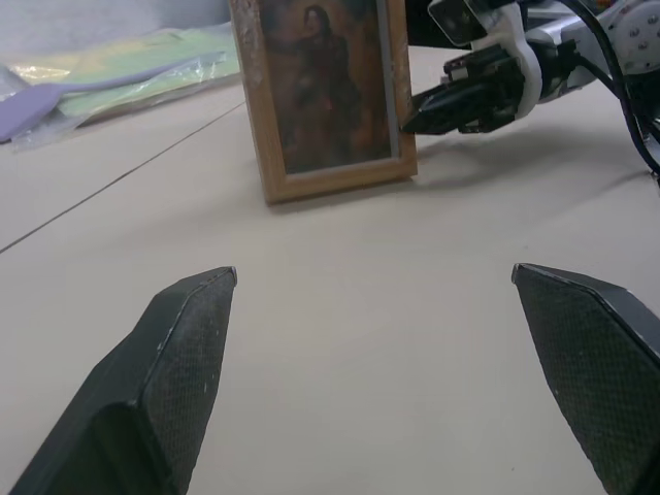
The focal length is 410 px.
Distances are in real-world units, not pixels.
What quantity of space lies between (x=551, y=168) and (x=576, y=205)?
0.06 m

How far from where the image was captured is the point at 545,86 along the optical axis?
29.6cm

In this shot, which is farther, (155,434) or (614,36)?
(614,36)

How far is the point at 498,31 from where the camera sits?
11.01 inches

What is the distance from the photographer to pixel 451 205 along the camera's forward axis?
0.29m

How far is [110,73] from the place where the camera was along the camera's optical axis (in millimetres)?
511

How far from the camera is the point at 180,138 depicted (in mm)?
407

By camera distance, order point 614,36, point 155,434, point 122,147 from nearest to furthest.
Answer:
point 155,434 → point 614,36 → point 122,147

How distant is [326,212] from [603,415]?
23.2cm

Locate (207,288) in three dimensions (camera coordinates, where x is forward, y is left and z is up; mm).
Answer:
(82, 25, -8)

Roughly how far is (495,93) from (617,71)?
8.7cm

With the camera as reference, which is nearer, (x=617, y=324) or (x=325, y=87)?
(x=617, y=324)

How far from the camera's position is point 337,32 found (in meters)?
0.28

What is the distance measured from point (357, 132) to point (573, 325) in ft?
0.79

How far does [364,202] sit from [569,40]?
0.617 feet

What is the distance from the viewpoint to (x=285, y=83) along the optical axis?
27.6 centimetres

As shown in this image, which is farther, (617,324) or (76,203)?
(76,203)

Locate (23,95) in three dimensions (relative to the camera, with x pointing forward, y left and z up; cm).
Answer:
(48.1, 36.7, 18.4)

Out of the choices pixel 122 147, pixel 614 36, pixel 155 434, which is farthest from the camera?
pixel 122 147

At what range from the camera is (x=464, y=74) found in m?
0.28

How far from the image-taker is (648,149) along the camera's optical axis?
0.30 metres

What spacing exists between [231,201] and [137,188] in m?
0.09

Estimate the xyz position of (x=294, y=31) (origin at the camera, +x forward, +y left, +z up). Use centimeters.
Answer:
(26.9, 2.4, 14.5)
